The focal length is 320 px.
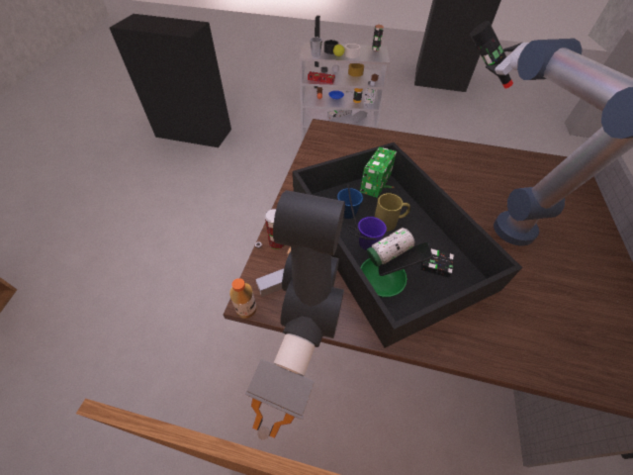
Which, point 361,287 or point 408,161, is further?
point 408,161

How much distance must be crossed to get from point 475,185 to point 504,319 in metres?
0.543

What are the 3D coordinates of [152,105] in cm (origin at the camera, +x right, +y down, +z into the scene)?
(-125.1, -100.9, 247.7)

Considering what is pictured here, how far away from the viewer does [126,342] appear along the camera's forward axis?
1.633 m

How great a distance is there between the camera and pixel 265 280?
90.2 centimetres

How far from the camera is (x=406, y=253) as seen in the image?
2.985 ft

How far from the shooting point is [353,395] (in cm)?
149.9

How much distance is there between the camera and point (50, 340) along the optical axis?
5.356 ft

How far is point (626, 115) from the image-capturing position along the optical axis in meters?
0.653

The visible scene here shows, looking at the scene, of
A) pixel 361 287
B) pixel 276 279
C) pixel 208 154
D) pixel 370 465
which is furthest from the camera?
pixel 208 154

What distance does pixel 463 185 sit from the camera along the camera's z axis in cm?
121.8

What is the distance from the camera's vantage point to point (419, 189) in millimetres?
1110

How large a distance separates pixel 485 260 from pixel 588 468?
1.163 m

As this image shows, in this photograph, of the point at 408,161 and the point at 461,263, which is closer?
the point at 461,263

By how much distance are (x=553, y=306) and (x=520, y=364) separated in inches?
8.82

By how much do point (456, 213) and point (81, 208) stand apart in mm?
2365

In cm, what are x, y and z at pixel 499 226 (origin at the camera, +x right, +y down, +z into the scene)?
(59.4, -3.7, 105.0)
